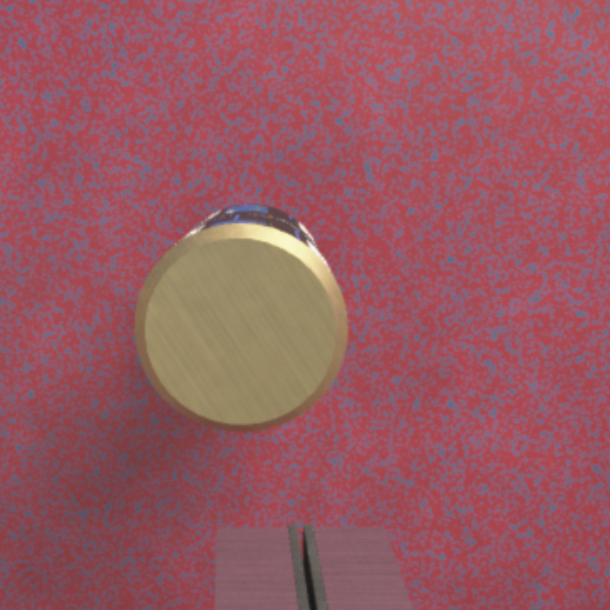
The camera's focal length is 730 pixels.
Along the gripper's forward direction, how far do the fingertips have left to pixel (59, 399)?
231 millimetres

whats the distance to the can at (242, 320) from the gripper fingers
112 millimetres

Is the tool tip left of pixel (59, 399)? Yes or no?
No

